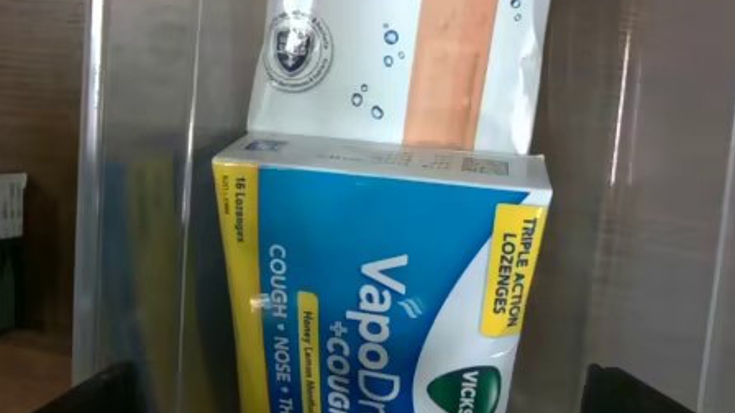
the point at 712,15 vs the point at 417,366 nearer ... the point at 417,366
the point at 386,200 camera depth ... 0.13m
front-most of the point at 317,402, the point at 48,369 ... the point at 317,402
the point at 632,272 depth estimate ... 0.18m
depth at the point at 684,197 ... 0.18m
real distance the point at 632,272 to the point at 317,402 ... 0.11m
